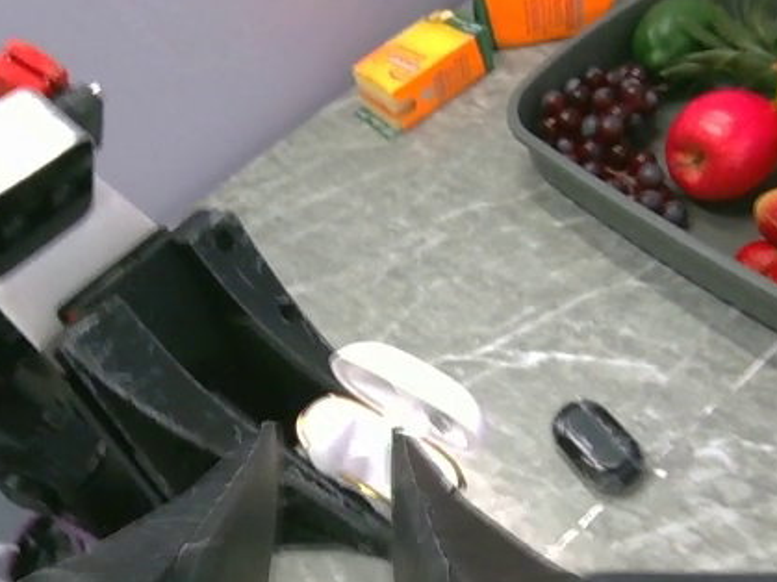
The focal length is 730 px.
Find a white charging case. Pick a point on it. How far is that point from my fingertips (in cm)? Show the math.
Where the fingertips would meet: pixel (330, 451), depth ≈ 14.9 cm
White charging case: pixel (399, 392), depth ≈ 22.3 cm
Forward = object depth - fingertip depth = 22.3 - 14.9 = 7.4 cm
Right of the fingertips ≈ 1.8 cm
Down from the fingertips ≈ -0.9 cm
Straight-line distance = sqrt(forward^2 + right^2 + down^2) = sqrt(7.4^2 + 1.8^2 + (-0.9)^2) = 7.7 cm
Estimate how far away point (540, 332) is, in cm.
54.7
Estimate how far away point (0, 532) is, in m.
0.59
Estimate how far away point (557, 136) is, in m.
0.60
